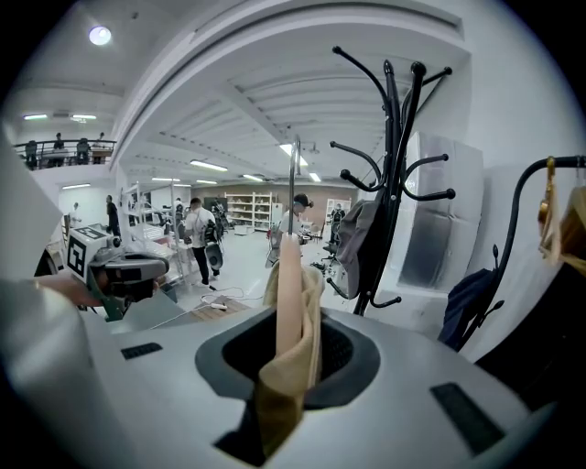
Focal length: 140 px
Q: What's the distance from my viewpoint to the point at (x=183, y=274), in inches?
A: 86.2 in
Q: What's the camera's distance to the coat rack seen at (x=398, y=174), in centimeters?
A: 24.6 cm
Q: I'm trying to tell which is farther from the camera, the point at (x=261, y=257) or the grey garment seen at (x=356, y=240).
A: The point at (x=261, y=257)
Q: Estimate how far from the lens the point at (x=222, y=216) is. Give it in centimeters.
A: 524.3 cm
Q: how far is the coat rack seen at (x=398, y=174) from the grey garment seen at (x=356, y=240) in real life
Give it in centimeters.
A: 18.2 cm
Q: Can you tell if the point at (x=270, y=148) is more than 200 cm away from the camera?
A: Yes
